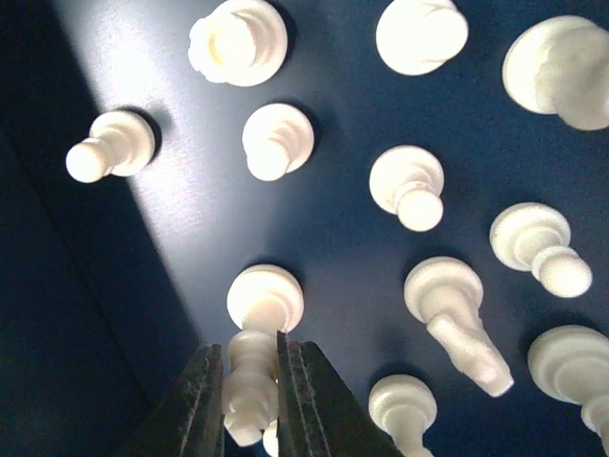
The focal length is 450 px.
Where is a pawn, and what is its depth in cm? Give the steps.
Pixel: (531, 232)
Edges: (497, 217), (592, 275)
Span in pixels = √((592 − 497)² + (275 − 217)²) = 111 px
Actual span ≈ 2.2 cm
Depth = focal length × actual span / span in pixels = 450 × 2.2 / 111 = 8.9 cm
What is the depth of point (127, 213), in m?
0.12
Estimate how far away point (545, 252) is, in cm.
8.8
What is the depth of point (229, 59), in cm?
7.6
